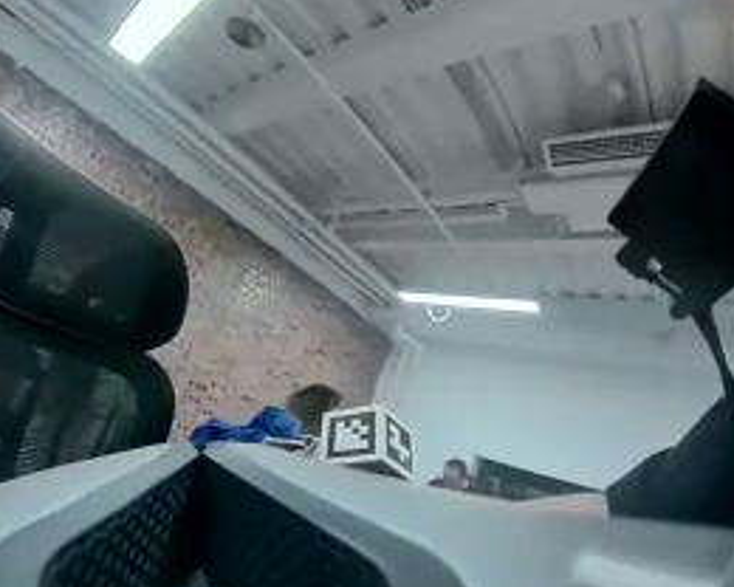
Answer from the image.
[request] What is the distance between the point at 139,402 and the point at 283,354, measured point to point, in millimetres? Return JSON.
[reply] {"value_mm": 3602}
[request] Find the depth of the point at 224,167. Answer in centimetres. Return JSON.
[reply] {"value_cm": 281.1}
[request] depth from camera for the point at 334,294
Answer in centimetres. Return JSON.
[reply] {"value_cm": 444.8}
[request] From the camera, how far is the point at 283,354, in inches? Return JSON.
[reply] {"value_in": 156.2}
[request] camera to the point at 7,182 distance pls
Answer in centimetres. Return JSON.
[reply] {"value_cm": 23.2}
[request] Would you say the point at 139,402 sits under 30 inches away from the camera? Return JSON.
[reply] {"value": true}
